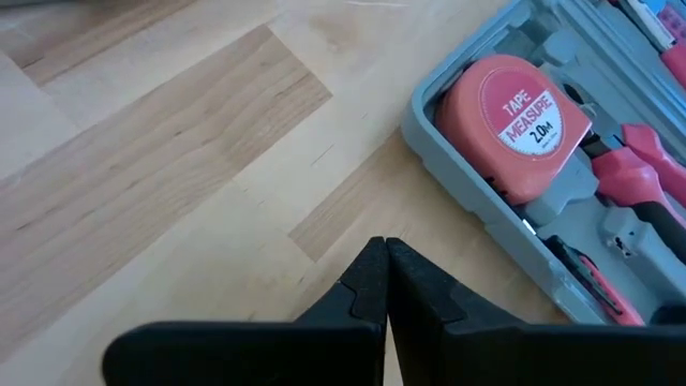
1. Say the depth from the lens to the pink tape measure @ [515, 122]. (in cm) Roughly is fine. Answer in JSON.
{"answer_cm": 14}
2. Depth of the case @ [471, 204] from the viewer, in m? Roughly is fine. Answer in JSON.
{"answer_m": 0.14}
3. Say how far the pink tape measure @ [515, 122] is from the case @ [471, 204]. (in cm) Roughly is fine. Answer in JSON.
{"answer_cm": 4}
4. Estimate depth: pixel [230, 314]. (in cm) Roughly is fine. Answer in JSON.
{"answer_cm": 12}
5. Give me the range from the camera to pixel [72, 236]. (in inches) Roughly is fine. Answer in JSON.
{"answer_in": 4}
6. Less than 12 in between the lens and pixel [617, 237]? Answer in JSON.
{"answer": true}
